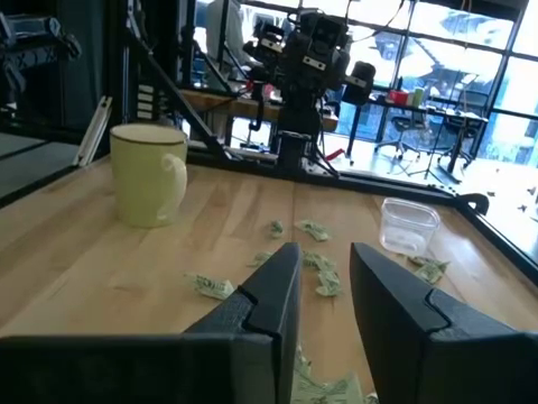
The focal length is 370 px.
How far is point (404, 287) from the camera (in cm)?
7.7
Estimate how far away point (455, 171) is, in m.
4.284
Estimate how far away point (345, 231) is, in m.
0.570
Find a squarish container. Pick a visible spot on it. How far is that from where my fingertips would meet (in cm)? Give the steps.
Where the fingertips would meet: at (333, 262), depth ≈ 10.9 cm
Squarish container: at (410, 219), depth ≈ 53.4 cm
Forward = object depth - fingertip depth = 53.4 - 10.9 = 42.5 cm
Right of the fingertips ≈ 15.4 cm
Down from the fingertips ≈ 1.0 cm
Distance = √(forward² + right² + down²) = √(42.5² + 15.4² + 1.0²) = 45.2 cm
